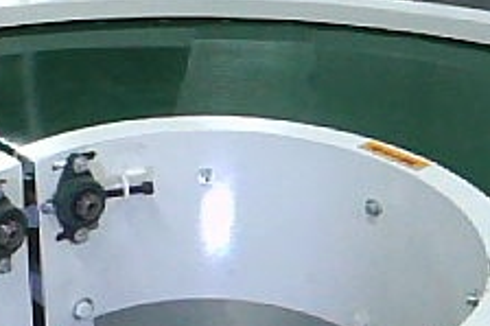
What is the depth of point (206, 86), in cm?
148.6
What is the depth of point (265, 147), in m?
1.227
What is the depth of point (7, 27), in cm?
164.5
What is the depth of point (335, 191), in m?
1.208
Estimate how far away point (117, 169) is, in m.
1.226
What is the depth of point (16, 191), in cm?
114.6
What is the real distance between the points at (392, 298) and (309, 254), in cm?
11.8
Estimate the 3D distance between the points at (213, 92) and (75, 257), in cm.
34.7
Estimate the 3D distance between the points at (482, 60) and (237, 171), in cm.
54.7
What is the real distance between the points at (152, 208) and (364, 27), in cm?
58.8
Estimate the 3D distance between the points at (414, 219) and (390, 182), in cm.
4.9
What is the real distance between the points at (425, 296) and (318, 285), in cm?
16.5
